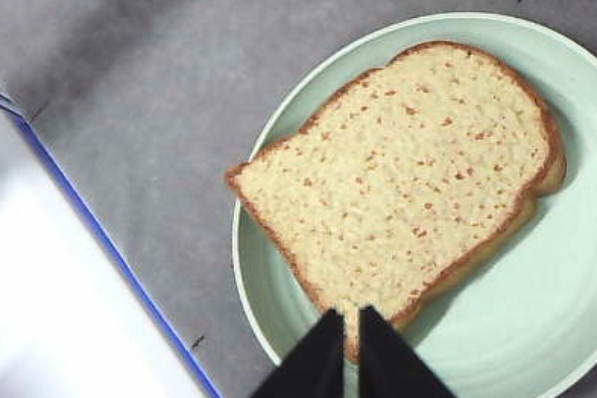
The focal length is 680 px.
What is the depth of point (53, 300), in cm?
41.1
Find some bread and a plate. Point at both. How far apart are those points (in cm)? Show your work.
Bread: pixel (424, 161), depth ≈ 31.7 cm
Plate: pixel (509, 339), depth ≈ 29.7 cm
Gap across the image ≈ 8.4 cm
Depth gap = 31.7 − 29.7 = 2.0 cm
Straight-line distance = √(gap across the image² + depth gap²) = √(8.4² + 2.0²) = 8.6 cm
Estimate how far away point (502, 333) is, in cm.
30.0
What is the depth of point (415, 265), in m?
0.300
